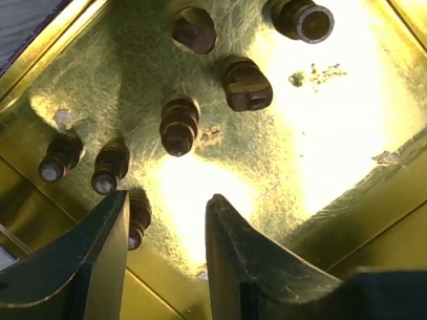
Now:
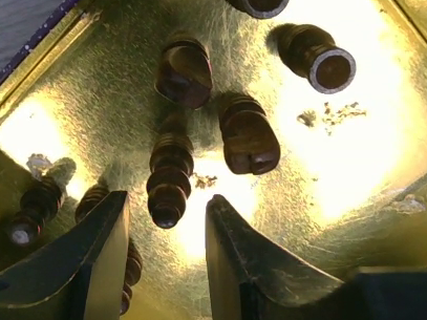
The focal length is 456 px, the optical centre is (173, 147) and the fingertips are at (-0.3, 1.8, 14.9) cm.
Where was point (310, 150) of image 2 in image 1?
[299, 107]
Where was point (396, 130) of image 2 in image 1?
[373, 93]
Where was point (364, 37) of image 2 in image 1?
[344, 7]
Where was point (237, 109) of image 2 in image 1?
[237, 65]
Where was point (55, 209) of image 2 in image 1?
[77, 158]
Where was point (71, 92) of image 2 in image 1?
[95, 53]
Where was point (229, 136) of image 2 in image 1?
[230, 84]
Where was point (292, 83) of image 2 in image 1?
[283, 45]
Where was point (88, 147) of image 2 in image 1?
[108, 103]
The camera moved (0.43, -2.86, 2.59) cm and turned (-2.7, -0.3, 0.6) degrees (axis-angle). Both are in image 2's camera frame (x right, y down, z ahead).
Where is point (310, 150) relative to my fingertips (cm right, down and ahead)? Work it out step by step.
Match in image 1: (299, 107)
Lens distortion: small
Corrected for the turn = (299, 107) rotated by (2.7, 0.3, -0.6) degrees = (302, 84)
Parallax in y = 84 - 150 = -66 px
Pixels from centre = 84 - 147 = -63 px
Depth = (focal length * move down - pixels from centre * move ahead) / parallax = (456 * (-2.86) - (-63) * 2.59) / (-66) = (-1304.16 - (-163.17)) / (-66) = -1140.99 / (-66) = 17.3 cm
Right of the camera = (x - centre x) * depth / focal length = (310 - 173) * 17.3 / 456 = 5.2 cm
Down from the camera = (y - centre y) * depth / focal length = (150 - 147) * 17.3 / 456 = 0.1 cm
From the fingertips = (right, down, depth) - fingertips = (5.2, 0.1, 17.3) - (-0.3, 1.8, 14.9) = (5.5, -1.7, 2.4) cm
Between the fingers? no
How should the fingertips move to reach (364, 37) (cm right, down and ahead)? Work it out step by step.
Match in image 1: (344, 7)
Lens distortion: small
Corrected for the turn = (344, 7) rotated by (2.7, 0.3, -0.6) degrees = (348, -19)
Parallax in y = -19 - 37 = -56 px
Pixels from centre = -19 - 147 = -166 px
Depth = (focal length * move down - pixels from centre * move ahead) / parallax = (456 * (-2.86) - (-166) * 2.59) / (-56) = (-1304.16 - (-429.94)) / (-56) = -874.22 / (-56) = 15.6 cm
Right of the camera = (x - centre x) * depth / focal length = (364 - 173) * 15.6 / 456 = 6.5 cm
Down from the camera = (y - centre y) * depth / focal length = (37 - 147) * 15.6 / 456 = -3.8 cm
From the fingertips = (right, down, depth) - fingertips = (6.5, -3.8, 15.6) - (-0.3, 1.8, 14.9) = (6.8, -5.6, 0.7) cm
Between the fingers? no
